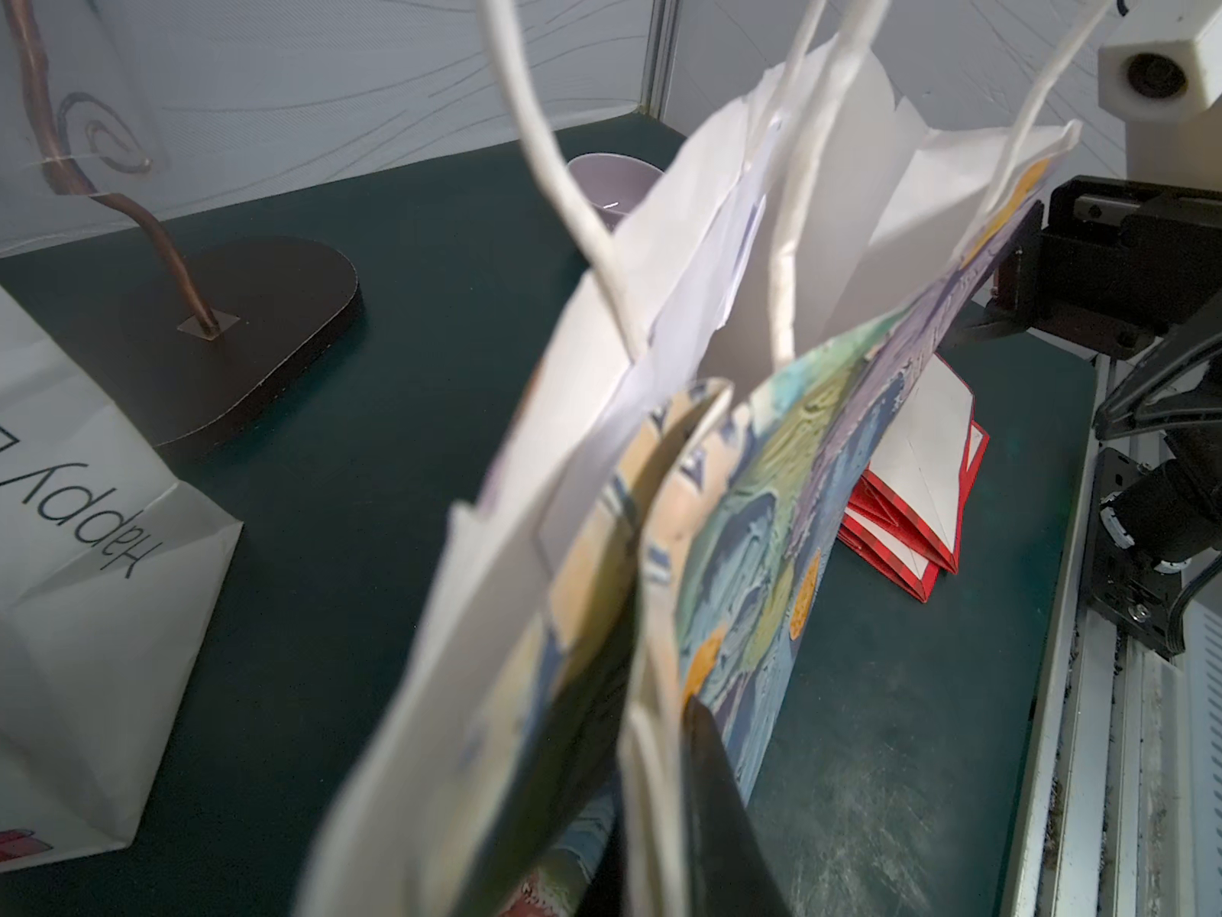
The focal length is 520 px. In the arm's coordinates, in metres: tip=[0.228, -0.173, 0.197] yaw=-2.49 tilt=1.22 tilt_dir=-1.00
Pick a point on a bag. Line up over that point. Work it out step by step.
Bag: pixel (96, 545)
Spot straight below the gripper: (592, 859)
Gap right in the picture ≈ -0.217 m
Gap up in the picture ≈ 0.086 m
Picture right, in the arm's axes = (cos(yaw), sin(yaw)) = (cos(-2.49), sin(-2.49)) = (-0.795, -0.606)
Picture up, in the arm's axes = (-sin(yaw), cos(yaw)) = (0.606, -0.795)
Move = gap right × picture right + gap up × picture up = -0.217 × (-0.795, -0.606) + 0.086 × (0.606, -0.795) = (0.225, 0.063) m
Goal = tip + move = (0.228, -0.173) + (0.225, 0.063) = (0.453, -0.110) m
Length of the move = √(0.225² + 0.063²) = 0.234 m
Lined up to begin with (within 0.02 m)? 0.234 ≥ 0.02, so no
